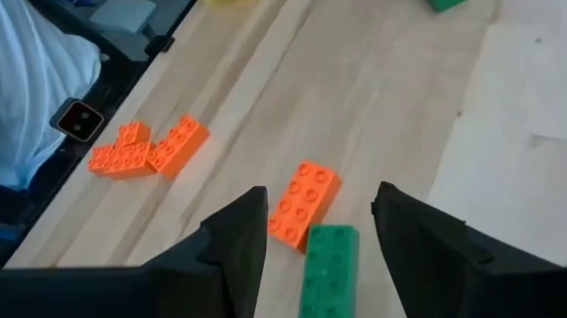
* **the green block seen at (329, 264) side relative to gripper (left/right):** Right.
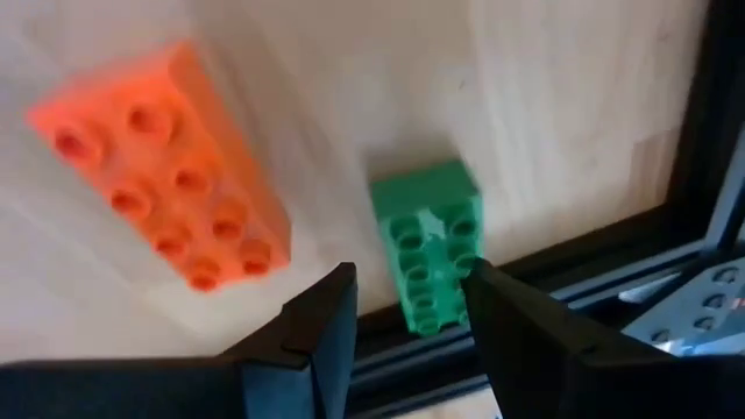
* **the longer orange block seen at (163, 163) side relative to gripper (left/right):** Left.
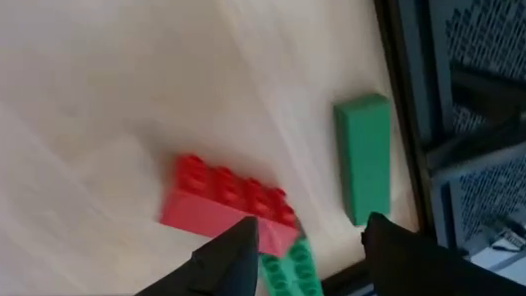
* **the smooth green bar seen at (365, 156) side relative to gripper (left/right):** Right.
